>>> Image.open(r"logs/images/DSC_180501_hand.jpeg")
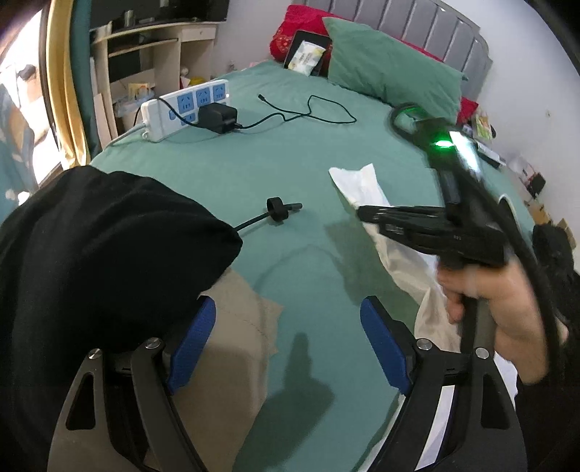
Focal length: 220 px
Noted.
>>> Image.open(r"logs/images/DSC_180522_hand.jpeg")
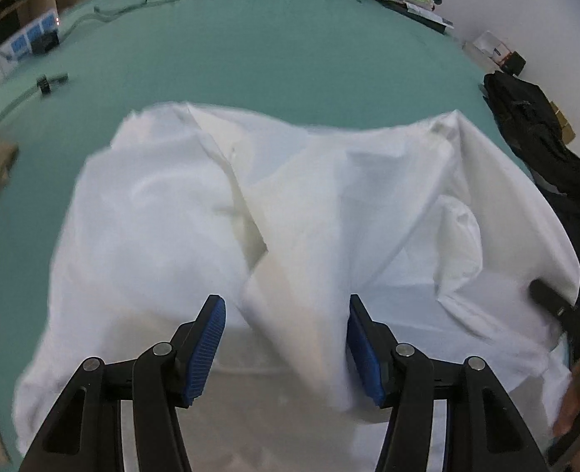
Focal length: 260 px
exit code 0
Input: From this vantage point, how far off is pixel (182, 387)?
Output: 6.1 cm
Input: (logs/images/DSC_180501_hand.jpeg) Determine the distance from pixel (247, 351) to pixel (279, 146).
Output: 30.4 cm
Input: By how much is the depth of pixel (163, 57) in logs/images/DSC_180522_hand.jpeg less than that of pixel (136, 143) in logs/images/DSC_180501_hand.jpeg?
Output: 6.0 cm
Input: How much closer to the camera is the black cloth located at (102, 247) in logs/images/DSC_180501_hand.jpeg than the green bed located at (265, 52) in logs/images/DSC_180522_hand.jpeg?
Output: 18.4 cm
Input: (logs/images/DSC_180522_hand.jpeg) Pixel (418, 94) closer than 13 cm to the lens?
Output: No
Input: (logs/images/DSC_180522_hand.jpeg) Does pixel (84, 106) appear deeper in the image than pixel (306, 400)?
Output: Yes
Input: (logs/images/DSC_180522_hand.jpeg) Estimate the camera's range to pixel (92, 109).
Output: 17.1 cm
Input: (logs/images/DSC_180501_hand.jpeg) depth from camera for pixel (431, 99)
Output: 65.2 cm
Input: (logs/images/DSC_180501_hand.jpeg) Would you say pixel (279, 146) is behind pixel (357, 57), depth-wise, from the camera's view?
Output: No
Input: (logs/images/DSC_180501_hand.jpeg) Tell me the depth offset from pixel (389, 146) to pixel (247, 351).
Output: -32.8 cm
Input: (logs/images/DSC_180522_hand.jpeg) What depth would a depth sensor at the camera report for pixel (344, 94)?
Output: 24.8 cm
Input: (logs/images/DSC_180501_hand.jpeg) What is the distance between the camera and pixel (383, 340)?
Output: 8.1 cm
